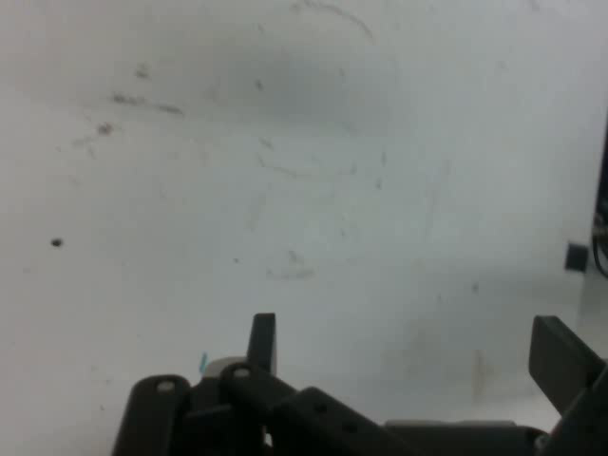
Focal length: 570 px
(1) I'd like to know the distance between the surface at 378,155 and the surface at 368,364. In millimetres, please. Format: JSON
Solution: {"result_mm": 142}
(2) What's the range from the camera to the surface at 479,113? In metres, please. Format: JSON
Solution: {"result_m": 0.378}
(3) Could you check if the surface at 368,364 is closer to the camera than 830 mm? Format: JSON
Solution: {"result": true}
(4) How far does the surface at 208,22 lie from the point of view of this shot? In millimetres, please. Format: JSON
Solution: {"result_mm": 372}
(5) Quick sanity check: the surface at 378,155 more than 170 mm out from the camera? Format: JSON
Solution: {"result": true}
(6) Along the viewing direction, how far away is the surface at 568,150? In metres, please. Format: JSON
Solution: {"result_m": 0.379}
